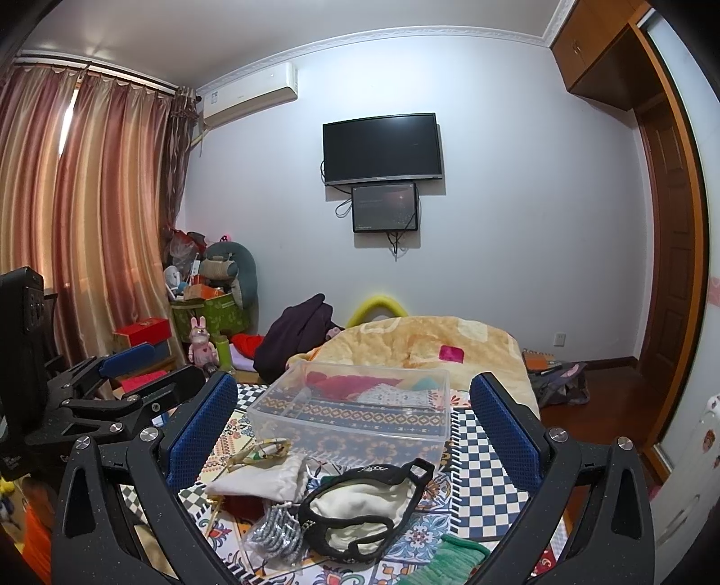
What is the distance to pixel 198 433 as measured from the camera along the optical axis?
74 millimetres

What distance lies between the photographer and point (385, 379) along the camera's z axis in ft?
1.422

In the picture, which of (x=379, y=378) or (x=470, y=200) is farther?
(x=470, y=200)

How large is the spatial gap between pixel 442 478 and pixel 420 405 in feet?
0.499

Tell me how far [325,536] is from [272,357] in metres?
0.884

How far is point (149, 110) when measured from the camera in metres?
1.346

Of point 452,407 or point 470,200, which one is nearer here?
point 452,407

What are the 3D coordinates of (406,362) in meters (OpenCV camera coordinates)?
(0.174, 0.203, 0.864)

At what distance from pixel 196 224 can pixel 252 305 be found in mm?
881

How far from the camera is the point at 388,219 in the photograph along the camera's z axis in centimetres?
159.5

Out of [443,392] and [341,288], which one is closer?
[443,392]

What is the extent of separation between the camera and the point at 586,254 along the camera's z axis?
134.6 centimetres

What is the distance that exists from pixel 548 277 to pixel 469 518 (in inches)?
68.31

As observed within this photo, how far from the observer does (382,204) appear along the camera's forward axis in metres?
1.582

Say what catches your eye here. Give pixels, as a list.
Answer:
- green cloth [450,558]

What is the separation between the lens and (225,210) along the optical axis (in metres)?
1.944

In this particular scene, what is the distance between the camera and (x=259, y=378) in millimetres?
1142

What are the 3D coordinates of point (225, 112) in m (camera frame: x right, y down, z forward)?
(-0.999, -1.471, 1.669)
